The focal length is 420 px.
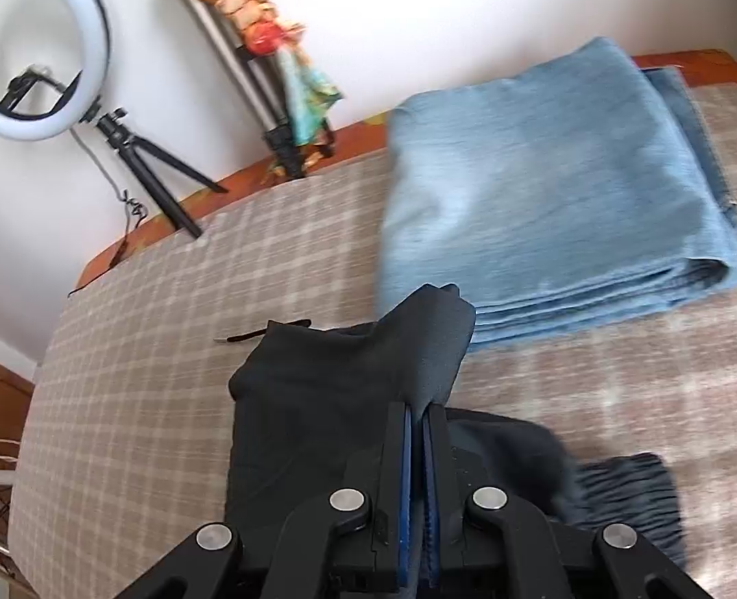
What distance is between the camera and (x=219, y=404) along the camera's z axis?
34.4cm

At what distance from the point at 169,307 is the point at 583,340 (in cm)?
43.4

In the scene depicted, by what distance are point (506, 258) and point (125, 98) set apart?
532 millimetres

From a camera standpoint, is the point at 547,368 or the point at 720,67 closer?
the point at 547,368

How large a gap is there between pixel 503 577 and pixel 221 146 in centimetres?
59.1

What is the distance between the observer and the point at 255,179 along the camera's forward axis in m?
0.53

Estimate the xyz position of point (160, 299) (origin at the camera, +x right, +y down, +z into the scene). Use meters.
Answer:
(-0.261, -0.001, 0.484)

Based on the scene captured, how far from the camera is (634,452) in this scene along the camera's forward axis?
181 mm

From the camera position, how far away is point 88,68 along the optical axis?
1.090ft

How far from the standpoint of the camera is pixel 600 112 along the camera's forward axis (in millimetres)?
254

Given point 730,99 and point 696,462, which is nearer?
point 696,462

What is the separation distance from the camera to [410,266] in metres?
0.28

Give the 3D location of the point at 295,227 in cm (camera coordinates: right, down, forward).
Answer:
(-7.5, -7.2, 42.0)

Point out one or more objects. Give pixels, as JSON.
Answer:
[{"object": "pants", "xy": [324, 416]}]

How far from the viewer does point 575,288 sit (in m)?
0.21

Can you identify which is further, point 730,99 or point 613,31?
point 613,31

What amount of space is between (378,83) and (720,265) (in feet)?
1.31

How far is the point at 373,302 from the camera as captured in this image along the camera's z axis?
321mm
